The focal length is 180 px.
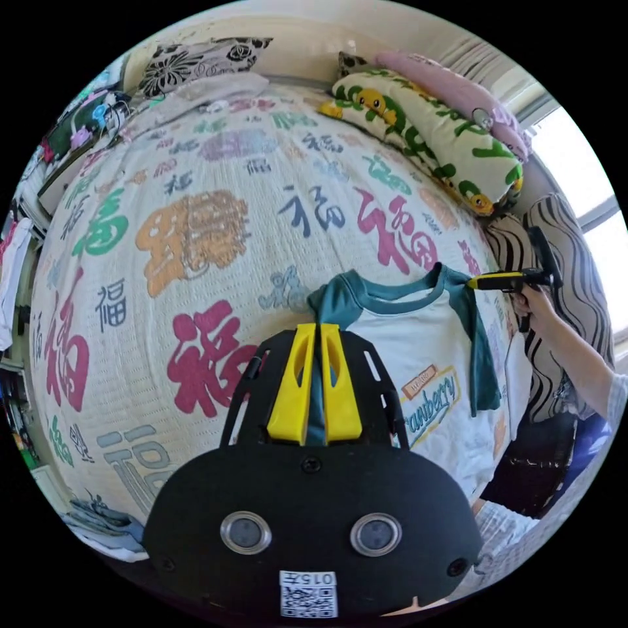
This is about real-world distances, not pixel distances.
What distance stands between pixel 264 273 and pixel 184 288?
10.6 centimetres

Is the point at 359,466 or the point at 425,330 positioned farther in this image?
the point at 425,330

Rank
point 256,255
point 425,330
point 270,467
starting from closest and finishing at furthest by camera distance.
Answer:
1. point 270,467
2. point 256,255
3. point 425,330

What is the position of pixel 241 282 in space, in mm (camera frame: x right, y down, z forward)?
(-92, -47, 214)

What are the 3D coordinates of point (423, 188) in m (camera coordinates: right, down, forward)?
(0.339, -0.416, 0.430)

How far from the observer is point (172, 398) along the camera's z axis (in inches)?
6.40

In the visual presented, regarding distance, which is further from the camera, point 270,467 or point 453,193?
point 453,193

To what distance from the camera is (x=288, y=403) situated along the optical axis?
0.234ft

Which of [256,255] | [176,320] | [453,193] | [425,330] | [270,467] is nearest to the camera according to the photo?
[270,467]

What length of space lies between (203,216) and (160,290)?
124 mm

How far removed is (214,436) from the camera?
0.17m

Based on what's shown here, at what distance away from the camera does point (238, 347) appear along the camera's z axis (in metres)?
0.20

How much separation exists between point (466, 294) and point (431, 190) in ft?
1.31

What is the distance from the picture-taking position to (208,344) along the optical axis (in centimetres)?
18.9

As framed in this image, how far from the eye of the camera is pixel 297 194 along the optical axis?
26.7 cm

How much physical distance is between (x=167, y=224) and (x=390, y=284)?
14.25 inches

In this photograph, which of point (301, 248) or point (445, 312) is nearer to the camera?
point (301, 248)

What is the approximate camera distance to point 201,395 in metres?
0.17

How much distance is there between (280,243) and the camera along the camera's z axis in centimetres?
23.9

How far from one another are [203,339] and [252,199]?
0.22m

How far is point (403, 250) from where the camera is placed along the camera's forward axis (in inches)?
12.02

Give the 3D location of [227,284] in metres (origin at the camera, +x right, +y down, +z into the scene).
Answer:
(-0.109, -0.044, 0.208)

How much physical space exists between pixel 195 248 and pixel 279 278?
0.416 ft
